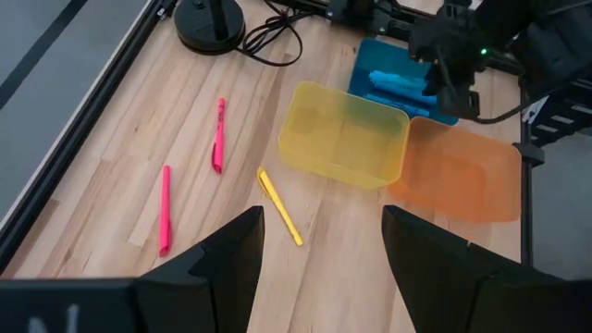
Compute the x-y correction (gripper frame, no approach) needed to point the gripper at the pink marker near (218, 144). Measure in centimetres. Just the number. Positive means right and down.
[-13.9, 7.1]
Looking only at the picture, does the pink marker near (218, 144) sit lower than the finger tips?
no
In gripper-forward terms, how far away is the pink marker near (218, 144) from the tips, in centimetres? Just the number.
36.7
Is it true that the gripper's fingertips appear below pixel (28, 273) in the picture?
no
